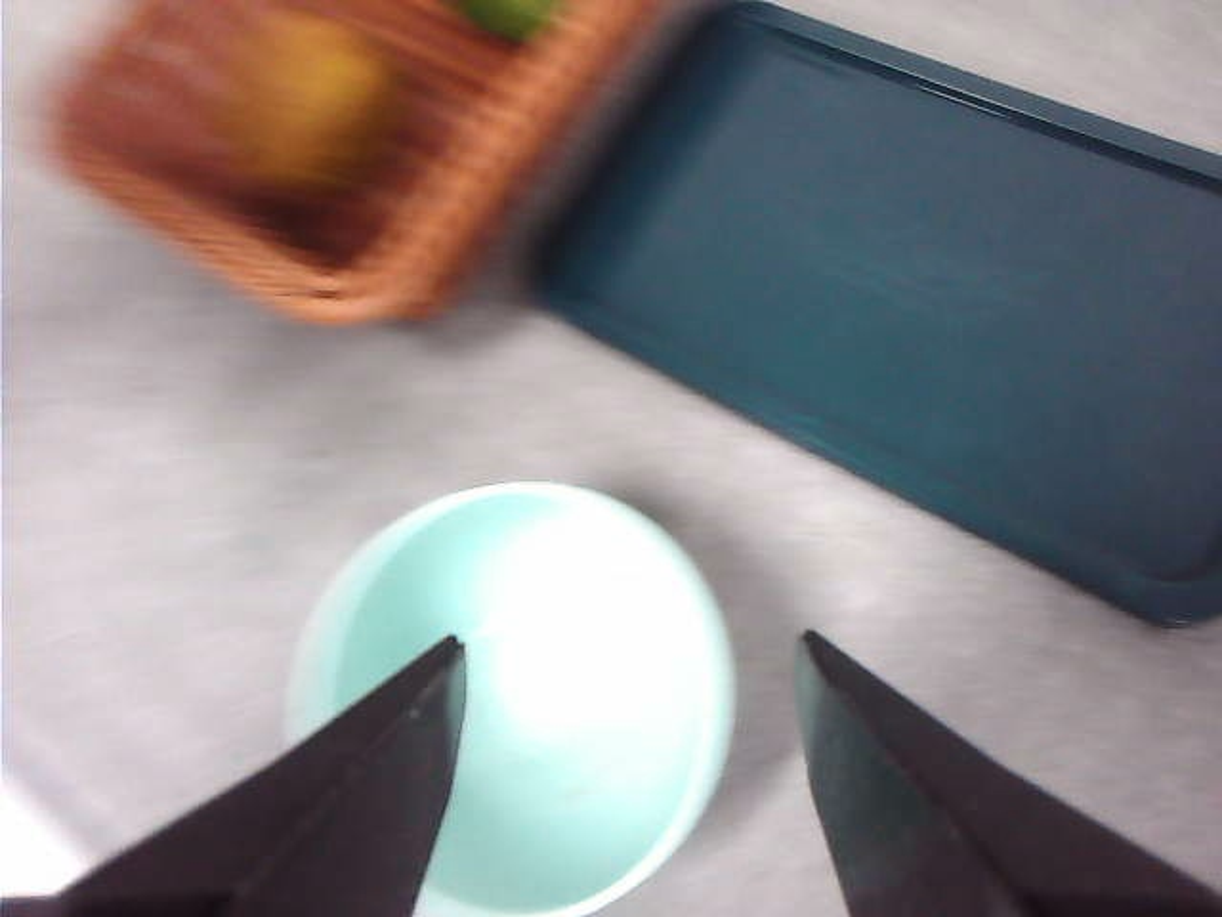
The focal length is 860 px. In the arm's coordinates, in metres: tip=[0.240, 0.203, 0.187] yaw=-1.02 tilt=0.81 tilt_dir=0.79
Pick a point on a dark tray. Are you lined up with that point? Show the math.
Dark tray: at (917, 287)
Where the gripper would land if it went straight down: (752, 757)
Offset right in the picture ≈ 0.068 m
Offset up in the picture ≈ 0.158 m
Picture right, in the arm's axes = (cos(yaw), sin(yaw)) = (cos(-1.02), sin(-1.02)) = (0.523, -0.852)
Picture up, in the arm's axes = (-sin(yaw), cos(yaw)) = (0.852, 0.523)
Move = offset right × picture right + offset up × picture up = 0.068 × (0.523, -0.852) + 0.158 × (0.852, 0.523) = (0.170, 0.025) m
Goal = tip + move = (0.240, 0.203) + (0.170, 0.025) = (0.410, 0.228) m
Distance to move = √(0.170² + 0.025²) = 0.172 m
Lined up (within 0.02 m)? 0.172 ≥ 0.02, so no
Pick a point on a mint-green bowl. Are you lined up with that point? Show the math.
Mint-green bowl: at (512, 698)
Where the gripper would land if it went straight down: (752, 757)
Offset right in the picture ≈ -0.080 m
Offset up in the picture ≈ 0.020 m
Picture right, in the arm's axes = (cos(yaw), sin(yaw)) = (cos(-1.02), sin(-1.02)) = (0.523, -0.852)
Picture up, in the arm's axes = (-sin(yaw), cos(yaw)) = (0.852, 0.523)
Move = offset right × picture right + offset up × picture up = -0.080 × (0.523, -0.852) + 0.020 × (0.852, 0.523) = (-0.025, 0.079) m
Goal = tip + move = (0.240, 0.203) + (-0.025, 0.079) = (0.215, 0.282) m
Distance to move = √((-0.025)² + 0.079²) = 0.083 m
Lined up (within 0.02 m)? 0.083 ≥ 0.02, so no
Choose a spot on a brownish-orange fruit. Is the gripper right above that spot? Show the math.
Brownish-orange fruit: at (308, 98)
Where the gripper would land if it went straight down: (752, 757)
Offset right in the picture ≈ -0.146 m
Offset up in the picture ≈ 0.228 m
Picture right, in the arm's axes = (cos(yaw), sin(yaw)) = (cos(-1.02), sin(-1.02)) = (0.523, -0.852)
Picture up, in the arm's axes = (-sin(yaw), cos(yaw)) = (0.852, 0.523)
Move = offset right × picture right + offset up × picture up = -0.146 × (0.523, -0.852) + 0.228 × (0.852, 0.523) = (0.118, 0.244) m
Goal = tip + move = (0.240, 0.203) + (0.118, 0.244) = (0.358, 0.447) m
Distance to move = √(0.118² + 0.244²) = 0.271 m
Lined up (within 0.02 m)? 0.271 ≥ 0.02, so no
